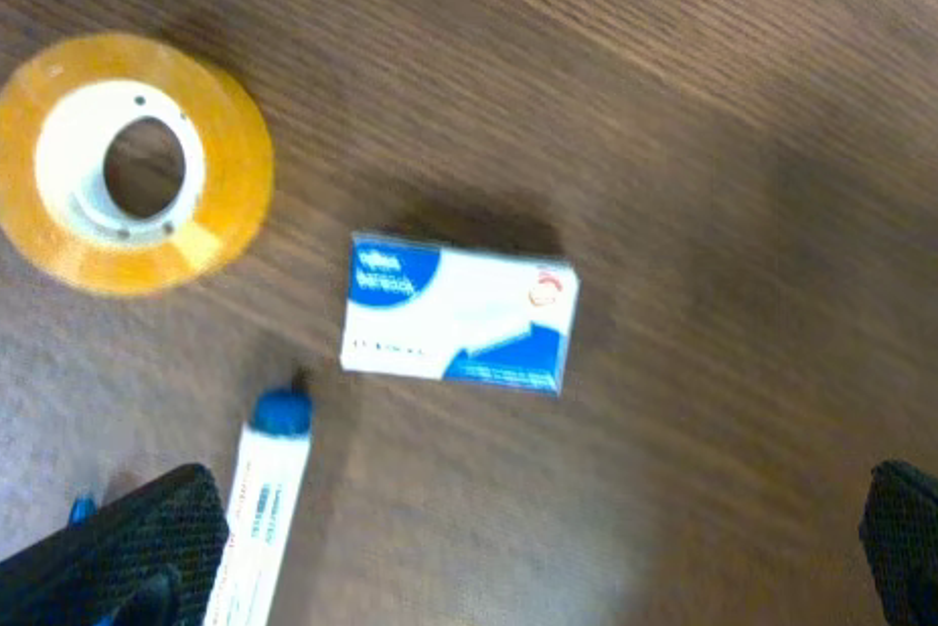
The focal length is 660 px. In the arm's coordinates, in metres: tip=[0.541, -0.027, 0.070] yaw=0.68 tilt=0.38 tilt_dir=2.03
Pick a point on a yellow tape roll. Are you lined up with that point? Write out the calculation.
Yellow tape roll: at (112, 80)
Spot straight below the gripper: (525, 387)
Error right in the picture ≈ -0.088 m
Error up in the picture ≈ 0.069 m
Picture right, in the arm's axes = (cos(yaw), sin(yaw)) = (cos(0.68), sin(0.68)) = (0.778, 0.629)
Picture up, in the arm's axes = (-sin(yaw), cos(yaw)) = (-0.629, 0.778)
Move = error right × picture right + error up × picture up = -0.088 × (0.778, 0.629) + 0.069 × (-0.629, 0.778) = (-0.112, -0.002) m
Goal = tip + move = (0.541, -0.027) + (-0.112, -0.002) = (0.429, -0.029) m
Distance to move = √((-0.112)² + (-0.002)²) = 0.112 m
Lined up (within 0.02 m)? 0.112 ≥ 0.02, so no
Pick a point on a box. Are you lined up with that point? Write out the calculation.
Box: at (458, 315)
Spot straight below the gripper: (525, 387)
Error right in the picture ≈ -0.015 m
Error up in the picture ≈ 0.018 m
Picture right, in the arm's axes = (cos(yaw), sin(yaw)) = (cos(0.68), sin(0.68)) = (0.778, 0.629)
Picture up, in the arm's axes = (-sin(yaw), cos(yaw)) = (-0.629, 0.778)
Move = error right × picture right + error up × picture up = -0.015 × (0.778, 0.629) + 0.018 × (-0.629, 0.778) = (-0.023, 0.005) m
Goal = tip + move = (0.541, -0.027) + (-0.023, 0.005) = (0.518, -0.022) m
Distance to move = √((-0.023)² + 0.005²) = 0.024 m
Lined up (within 0.02 m)? 0.024 ≥ 0.02, so no
